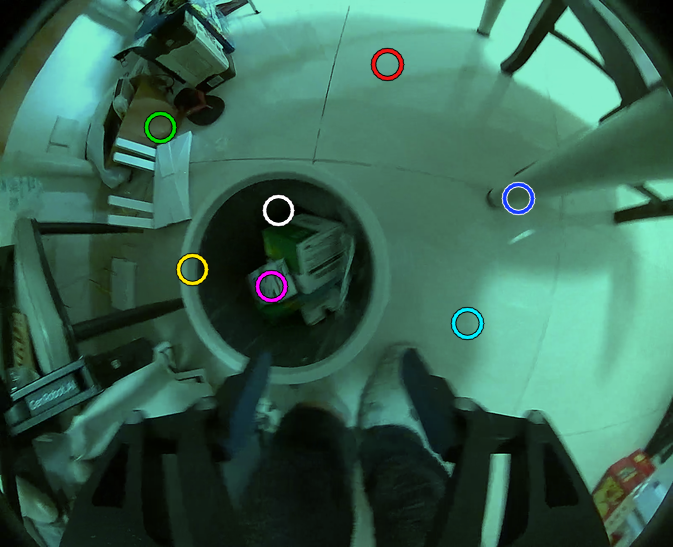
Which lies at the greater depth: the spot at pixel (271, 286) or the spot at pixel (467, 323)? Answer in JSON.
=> {"answer": "spot at pixel (467, 323)"}
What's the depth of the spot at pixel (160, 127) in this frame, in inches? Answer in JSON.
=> {"answer_in": 20.9}
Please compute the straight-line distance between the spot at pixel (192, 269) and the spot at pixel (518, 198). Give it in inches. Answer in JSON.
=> {"answer_in": 20.9}
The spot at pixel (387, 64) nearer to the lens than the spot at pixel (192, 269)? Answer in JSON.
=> {"answer": false}
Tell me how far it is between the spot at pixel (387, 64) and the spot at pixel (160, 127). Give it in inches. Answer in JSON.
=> {"answer_in": 25.6}
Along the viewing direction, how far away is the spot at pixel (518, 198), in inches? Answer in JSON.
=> {"answer_in": 14.0}
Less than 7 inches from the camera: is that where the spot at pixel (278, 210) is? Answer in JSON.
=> {"answer": false}
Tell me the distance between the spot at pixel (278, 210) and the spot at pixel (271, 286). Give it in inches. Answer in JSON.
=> {"answer_in": 4.5}
